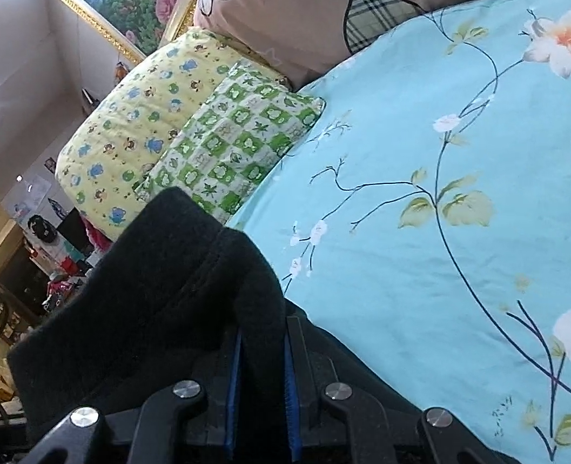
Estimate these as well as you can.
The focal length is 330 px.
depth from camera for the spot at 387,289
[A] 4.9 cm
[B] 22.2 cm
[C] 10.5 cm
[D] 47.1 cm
B
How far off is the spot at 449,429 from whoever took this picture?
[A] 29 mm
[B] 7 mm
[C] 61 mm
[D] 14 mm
C
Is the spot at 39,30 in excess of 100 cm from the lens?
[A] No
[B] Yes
B
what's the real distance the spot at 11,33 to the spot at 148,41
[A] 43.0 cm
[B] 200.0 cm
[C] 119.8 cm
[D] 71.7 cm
C
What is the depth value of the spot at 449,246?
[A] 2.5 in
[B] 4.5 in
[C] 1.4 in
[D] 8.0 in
D
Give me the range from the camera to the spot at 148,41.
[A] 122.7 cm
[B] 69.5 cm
A
